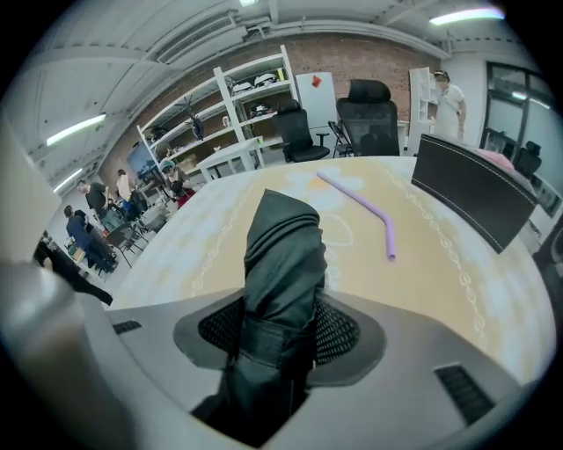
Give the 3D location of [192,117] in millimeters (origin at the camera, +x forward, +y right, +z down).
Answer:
(1484, -1353, -1614)

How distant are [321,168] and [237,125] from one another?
2.242 meters

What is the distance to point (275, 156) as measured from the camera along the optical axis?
2700mm

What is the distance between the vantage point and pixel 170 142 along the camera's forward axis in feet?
7.608

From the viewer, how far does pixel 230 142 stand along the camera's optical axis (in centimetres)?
245.3

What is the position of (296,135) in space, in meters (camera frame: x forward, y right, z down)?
(1.765, 0.243, -1.295)

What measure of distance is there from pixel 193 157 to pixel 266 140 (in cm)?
154.6

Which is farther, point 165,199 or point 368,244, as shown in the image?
point 165,199

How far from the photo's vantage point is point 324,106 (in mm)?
1595

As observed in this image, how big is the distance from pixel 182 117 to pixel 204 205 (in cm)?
337.9

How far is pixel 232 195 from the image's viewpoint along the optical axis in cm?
31.6

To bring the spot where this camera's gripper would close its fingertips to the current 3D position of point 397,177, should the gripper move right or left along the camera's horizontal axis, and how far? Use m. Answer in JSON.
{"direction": "right", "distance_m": 0.241}

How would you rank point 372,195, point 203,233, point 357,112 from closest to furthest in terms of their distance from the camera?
point 372,195, point 203,233, point 357,112

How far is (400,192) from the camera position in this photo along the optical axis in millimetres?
178

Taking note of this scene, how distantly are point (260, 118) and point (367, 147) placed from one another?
1728mm

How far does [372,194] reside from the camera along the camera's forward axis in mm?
190

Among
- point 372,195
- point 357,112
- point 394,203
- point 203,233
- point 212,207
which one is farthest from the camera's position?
point 357,112

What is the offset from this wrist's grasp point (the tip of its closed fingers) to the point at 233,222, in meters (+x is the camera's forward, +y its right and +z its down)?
(0.125, -0.078, -0.052)

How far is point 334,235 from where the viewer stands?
155 mm

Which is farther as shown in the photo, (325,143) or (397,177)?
(325,143)

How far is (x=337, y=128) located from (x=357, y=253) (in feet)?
6.393

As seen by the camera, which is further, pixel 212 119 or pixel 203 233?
pixel 212 119

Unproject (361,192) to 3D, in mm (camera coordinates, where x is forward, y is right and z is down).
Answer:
(199, 136, -50)

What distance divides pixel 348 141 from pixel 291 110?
36.85 inches

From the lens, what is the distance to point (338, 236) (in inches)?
6.00

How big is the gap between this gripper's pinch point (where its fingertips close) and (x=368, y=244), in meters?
0.112
